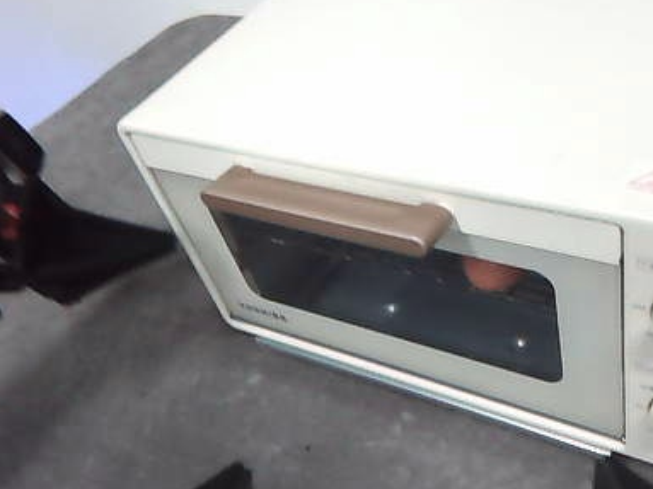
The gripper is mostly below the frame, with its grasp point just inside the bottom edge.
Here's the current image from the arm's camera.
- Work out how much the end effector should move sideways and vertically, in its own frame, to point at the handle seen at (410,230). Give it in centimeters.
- Left by 0.5 cm; down by 2.4 cm.
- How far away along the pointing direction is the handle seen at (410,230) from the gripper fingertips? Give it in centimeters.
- 23.1 cm.
